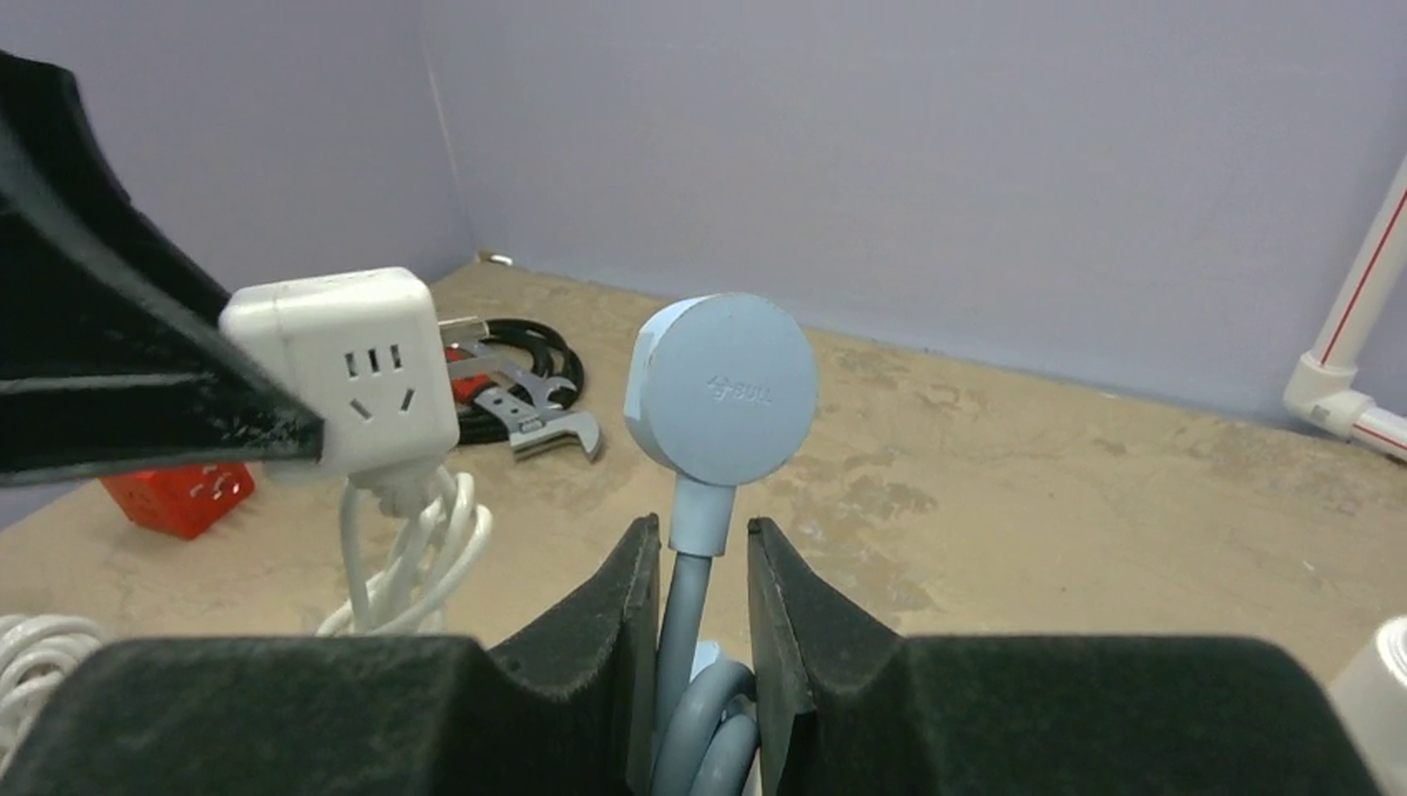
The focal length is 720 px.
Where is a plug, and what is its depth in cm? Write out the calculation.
Pixel: (339, 332)
Opposite edges: (323, 277), (354, 475)
Size in pixels = √((354 − 323)² + (475 − 277)²) = 200 px
Real size ≈ 6.0 cm
Depth = focal length × real size / size in pixels = 720 × 6.0 / 200 = 21.6 cm
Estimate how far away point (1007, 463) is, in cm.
51.8
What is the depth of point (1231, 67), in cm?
46.5
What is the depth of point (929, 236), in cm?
62.2
